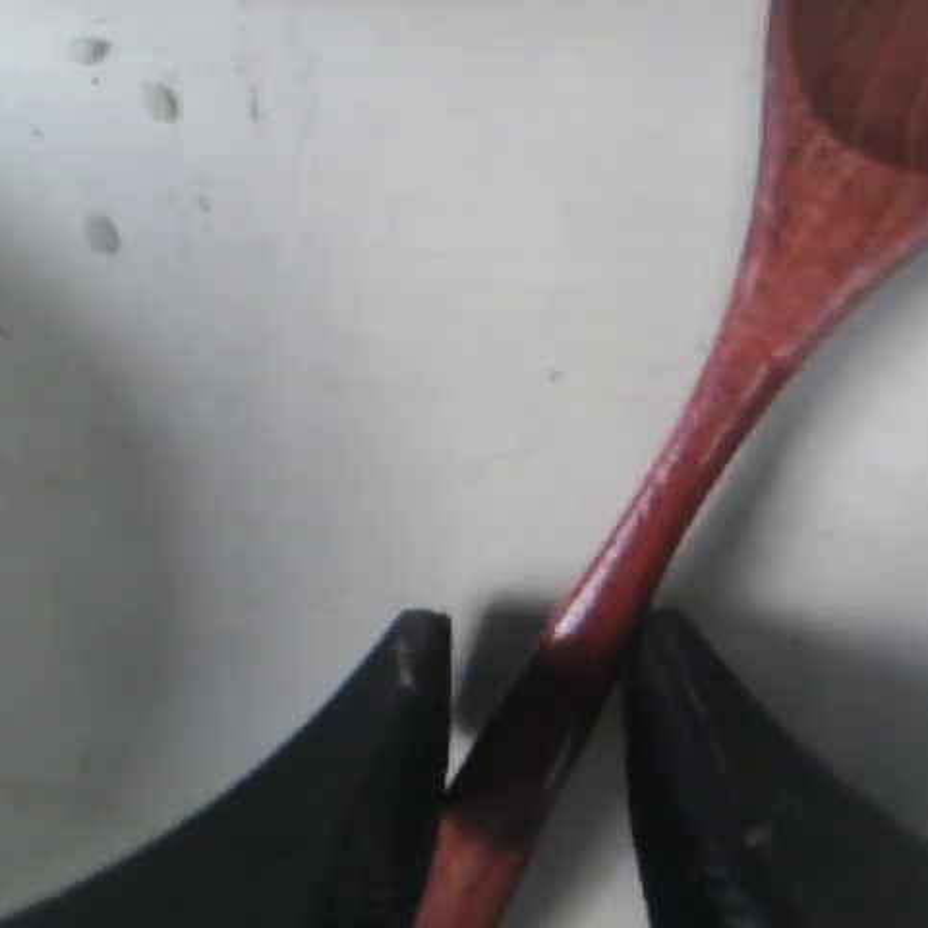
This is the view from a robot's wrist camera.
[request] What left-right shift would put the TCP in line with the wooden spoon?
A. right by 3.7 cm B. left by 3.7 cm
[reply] A
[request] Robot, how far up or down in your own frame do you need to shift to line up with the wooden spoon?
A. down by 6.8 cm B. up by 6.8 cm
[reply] B
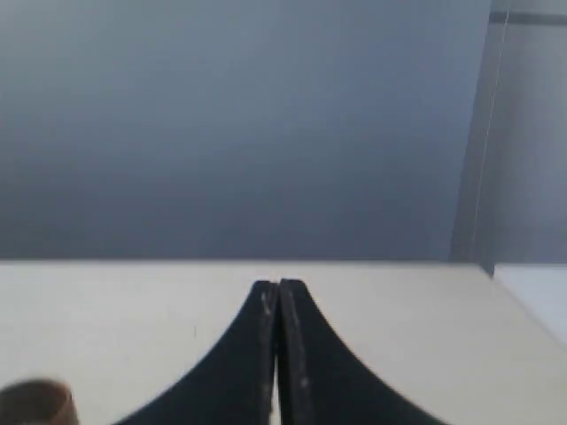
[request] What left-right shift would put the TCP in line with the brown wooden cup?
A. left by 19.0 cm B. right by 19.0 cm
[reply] A
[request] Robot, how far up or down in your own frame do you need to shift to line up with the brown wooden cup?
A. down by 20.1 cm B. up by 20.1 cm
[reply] A
